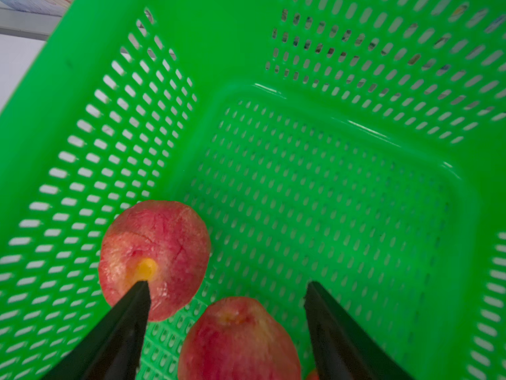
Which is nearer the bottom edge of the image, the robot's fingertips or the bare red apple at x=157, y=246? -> the robot's fingertips
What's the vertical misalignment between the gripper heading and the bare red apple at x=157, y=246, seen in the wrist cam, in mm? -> 9 mm up
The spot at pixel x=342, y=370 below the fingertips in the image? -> yes
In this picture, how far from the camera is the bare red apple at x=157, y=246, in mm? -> approx. 108 mm
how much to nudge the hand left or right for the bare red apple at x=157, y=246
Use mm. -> 34 mm left
